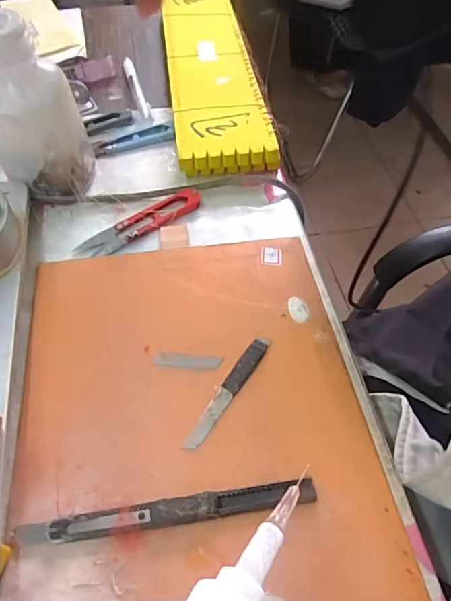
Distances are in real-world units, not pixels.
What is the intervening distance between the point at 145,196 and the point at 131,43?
0.27 m

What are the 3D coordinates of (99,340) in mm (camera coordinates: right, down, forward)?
(-77, 24, 278)

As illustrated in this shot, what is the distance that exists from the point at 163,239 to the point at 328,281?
890mm

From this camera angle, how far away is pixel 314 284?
0.31m

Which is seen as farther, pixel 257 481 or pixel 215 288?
pixel 215 288

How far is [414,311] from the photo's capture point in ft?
1.28

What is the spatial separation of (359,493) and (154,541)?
10.2cm

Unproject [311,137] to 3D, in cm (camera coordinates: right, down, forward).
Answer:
(32.2, -60.8, 169.5)

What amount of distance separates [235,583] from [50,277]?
0.806 ft

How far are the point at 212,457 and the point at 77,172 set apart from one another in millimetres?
236

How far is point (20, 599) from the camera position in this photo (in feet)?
0.66

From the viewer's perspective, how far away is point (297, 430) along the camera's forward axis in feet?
0.81

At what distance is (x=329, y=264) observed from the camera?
121.8 centimetres

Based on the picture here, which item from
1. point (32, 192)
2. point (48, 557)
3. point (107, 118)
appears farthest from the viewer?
point (107, 118)

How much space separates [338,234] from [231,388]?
3.603 ft

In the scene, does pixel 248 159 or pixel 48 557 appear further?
pixel 248 159

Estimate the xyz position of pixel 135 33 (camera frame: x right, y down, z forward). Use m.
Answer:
(-0.102, -0.303, 0.516)

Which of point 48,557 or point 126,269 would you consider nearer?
point 48,557

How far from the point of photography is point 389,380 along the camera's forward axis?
1.162 feet

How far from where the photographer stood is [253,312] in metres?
0.29

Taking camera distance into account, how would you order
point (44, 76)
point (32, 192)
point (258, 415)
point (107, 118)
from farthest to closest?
point (107, 118) > point (32, 192) > point (44, 76) > point (258, 415)

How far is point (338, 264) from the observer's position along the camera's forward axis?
4.021 feet

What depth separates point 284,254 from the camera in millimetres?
325
